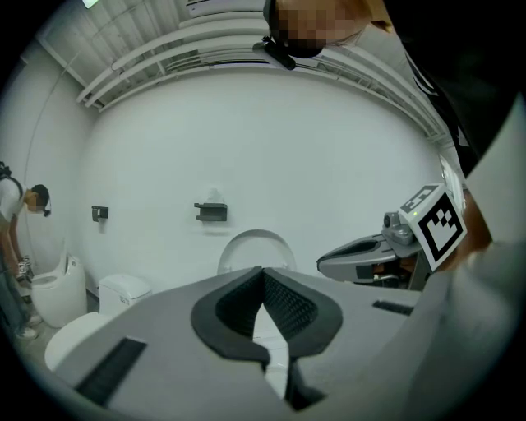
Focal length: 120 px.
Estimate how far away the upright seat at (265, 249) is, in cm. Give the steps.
Physical size ≈ 31.5 cm
Endpoints: (222, 252), (290, 248)
Size in the image = √((290 - 222)² + (252 - 248)²) = 68 px
Depth = focal length × physical size / size in the image = 120 × 31.5 / 68 = 55.6 cm
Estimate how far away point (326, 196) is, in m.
0.815
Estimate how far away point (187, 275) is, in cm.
70.5
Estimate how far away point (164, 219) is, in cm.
73.0
